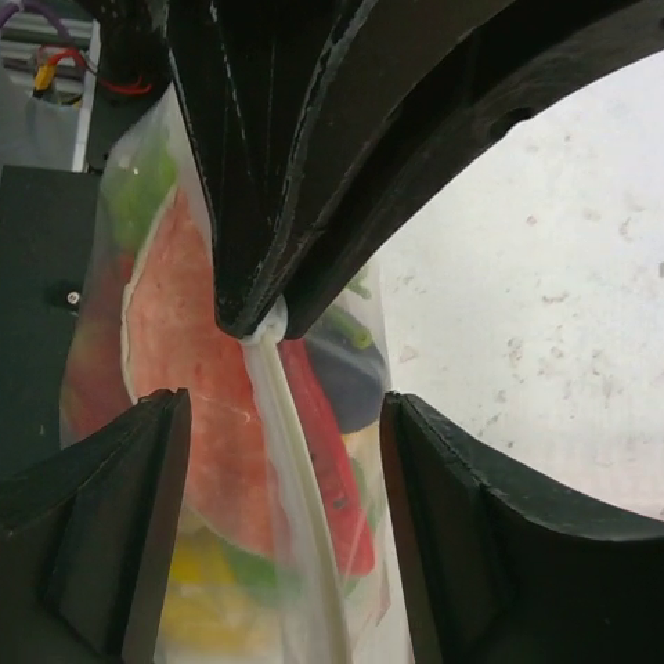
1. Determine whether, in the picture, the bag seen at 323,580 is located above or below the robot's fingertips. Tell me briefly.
The bag seen at 323,580 appears below the robot's fingertips in the picture.
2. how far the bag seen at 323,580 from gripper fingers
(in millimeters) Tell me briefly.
The gap between the jaw tips and the bag seen at 323,580 is about 45 mm.
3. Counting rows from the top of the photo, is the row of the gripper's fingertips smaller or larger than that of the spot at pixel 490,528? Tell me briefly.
The row number is smaller for the gripper's fingertips.
